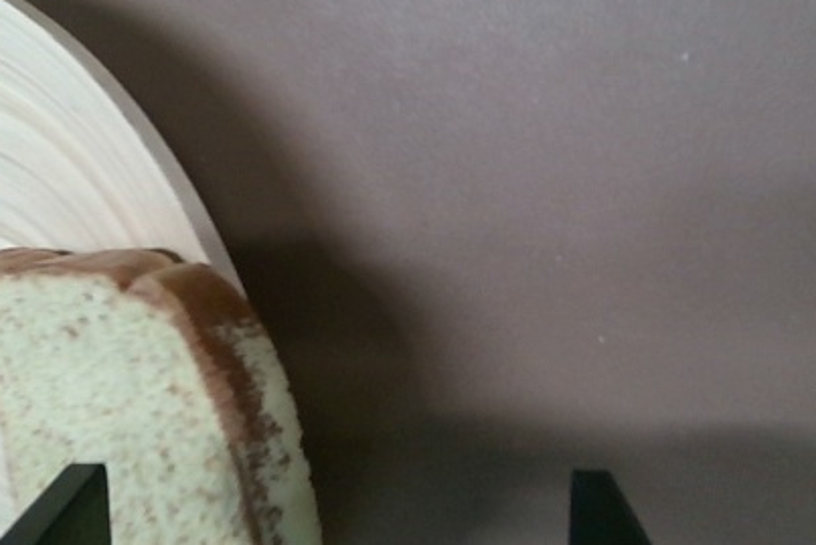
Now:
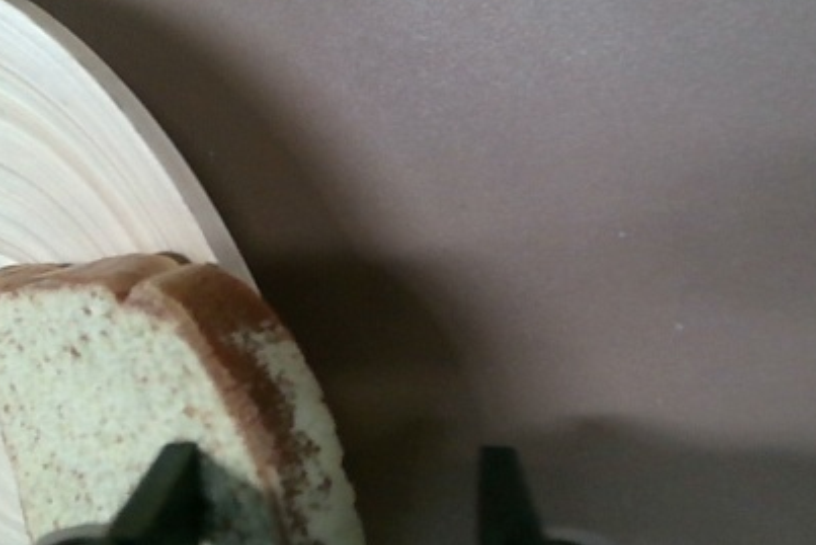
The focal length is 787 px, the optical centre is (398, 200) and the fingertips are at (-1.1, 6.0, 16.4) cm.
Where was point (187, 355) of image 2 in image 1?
[177, 341]
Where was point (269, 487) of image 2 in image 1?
[237, 459]
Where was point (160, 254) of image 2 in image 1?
[156, 250]
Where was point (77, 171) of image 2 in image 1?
[81, 169]
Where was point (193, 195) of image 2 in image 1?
[189, 200]
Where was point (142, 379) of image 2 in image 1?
[134, 360]
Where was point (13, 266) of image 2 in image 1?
[12, 249]
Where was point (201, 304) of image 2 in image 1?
[193, 299]
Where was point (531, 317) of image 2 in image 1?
[478, 322]
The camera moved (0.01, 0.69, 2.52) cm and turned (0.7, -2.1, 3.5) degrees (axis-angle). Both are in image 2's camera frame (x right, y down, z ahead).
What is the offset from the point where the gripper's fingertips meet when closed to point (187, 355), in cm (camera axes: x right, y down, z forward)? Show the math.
In image 1: (177, 341)
Lens distortion: small
With the camera's turn undone = (177, 341) rotated by (-0.7, 2.1, -3.5) degrees = (217, 362)
Parallax in x = 217 - 187 = 30 px
Pixels from centre = 217 - 398 = -181 px
Depth = (focal length * move right - pixels from centre * move ahead) / parallax = (787 * 0.01 - (-181) * 2.52) / 30 = (7.87 - (-456.12)) / 30 = 463.99 / 30 = 15.5 cm
Right of the camera = (x - centre x) * depth / focal length = (187 - 398) * 15.5 / 787 = -4.2 cm
Down from the camera = (y - centre y) * depth / focal length = (355 - 200) * 15.5 / 787 = 3.1 cm
From the fingertips = (right, down, depth) - fingertips = (-4.2, 3.1, 15.5) - (-1.1, 6.0, 16.4) = (-3.1, -2.9, -0.9) cm
Is that point where the fingertips would close? no
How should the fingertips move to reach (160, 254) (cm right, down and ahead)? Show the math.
In image 1: (156, 250)
Lens distortion: small
With the camera's turn undone = (156, 250) rotated by (-0.7, 2.1, -3.5) degrees = (191, 273)
Parallax in x = 191 - 160 = 31 px
Pixels from centre = 191 - 398 = -207 px
Depth = (focal length * move right - pixels from centre * move ahead) / parallax = (787 * 0.01 - (-207) * 2.52) / 31 = (7.87 - (-521.64)) / 31 = 529.51 / 31 = 17.1 cm
Right of the camera = (x - centre x) * depth / focal length = (160 - 398) * 17.1 / 787 = -5.2 cm
Down from the camera = (y - centre y) * depth / focal length = (254 - 200) * 17.1 / 787 = 1.2 cm
From the fingertips = (right, down, depth) - fingertips = (-5.2, 1.2, 17.1) - (-1.1, 6.0, 16.4) = (-4.1, -4.8, 0.7) cm
Is that point where the fingertips would close? no
